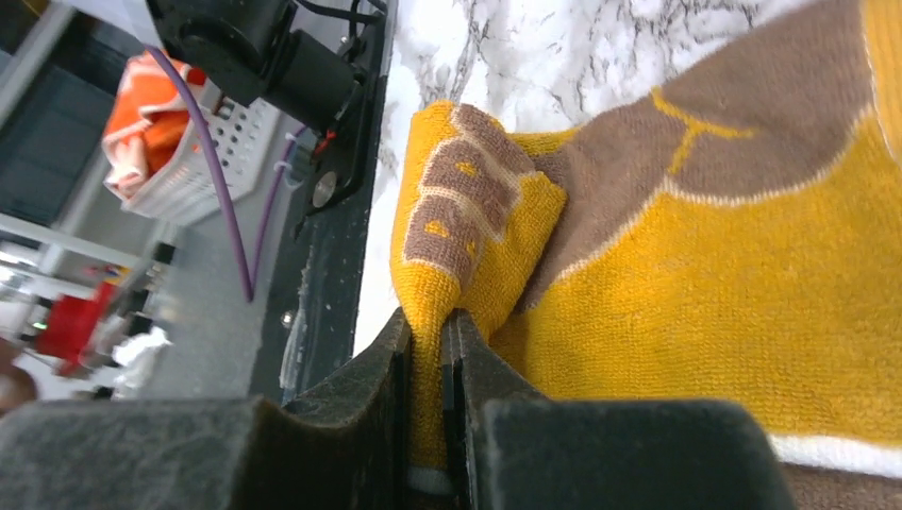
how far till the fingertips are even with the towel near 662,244 ~0.9 cm.
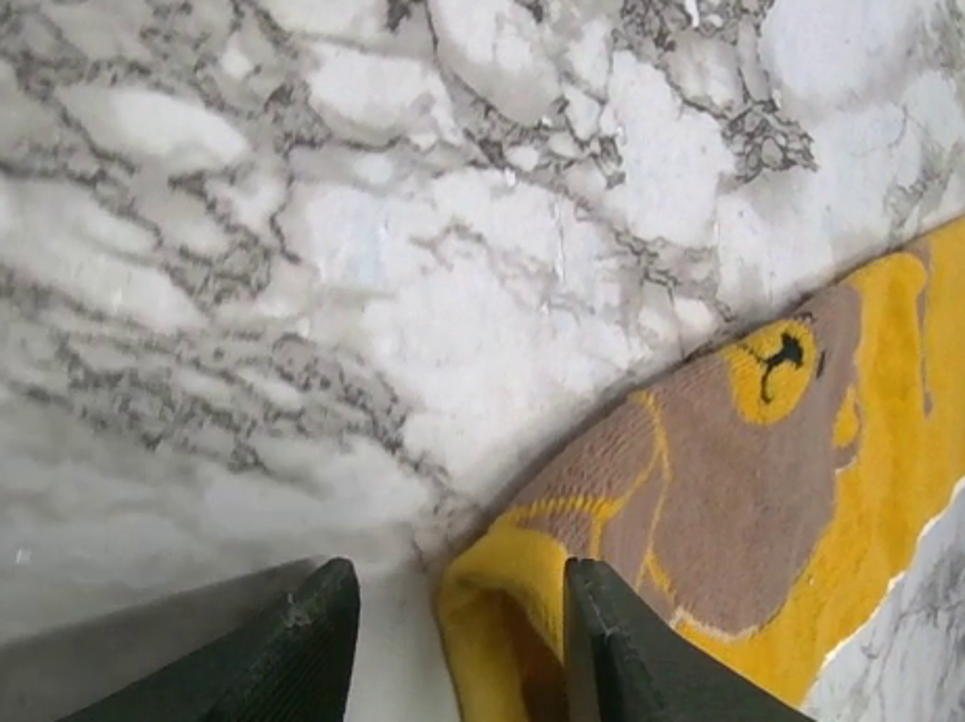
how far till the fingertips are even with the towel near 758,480 ~7.8 cm.
